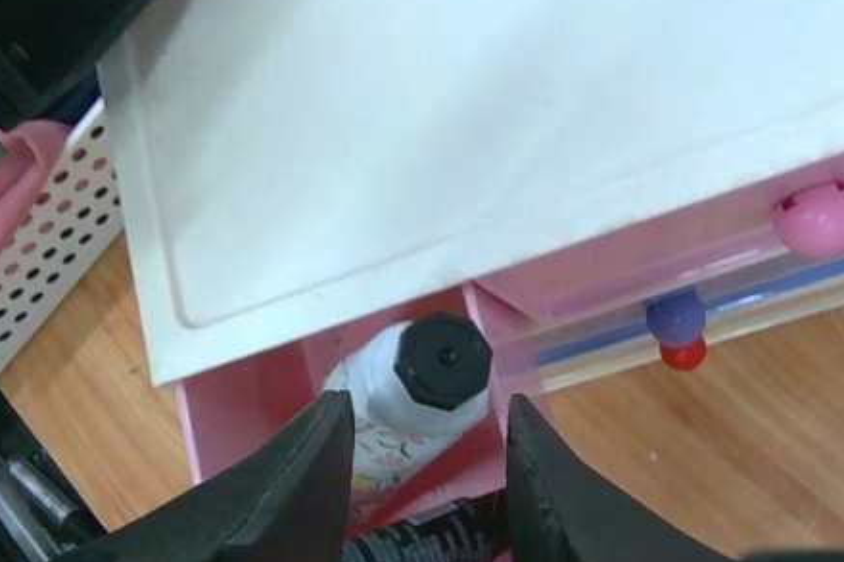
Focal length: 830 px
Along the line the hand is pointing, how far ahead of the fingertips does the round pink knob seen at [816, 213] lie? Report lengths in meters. 0.053 meters.
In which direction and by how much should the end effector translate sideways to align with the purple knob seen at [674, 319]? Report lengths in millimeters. Right 78 millimeters.
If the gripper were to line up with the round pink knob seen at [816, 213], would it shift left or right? Right.
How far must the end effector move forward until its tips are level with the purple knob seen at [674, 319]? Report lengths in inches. 3.5 inches.
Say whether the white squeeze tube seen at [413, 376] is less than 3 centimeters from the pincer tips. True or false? True.
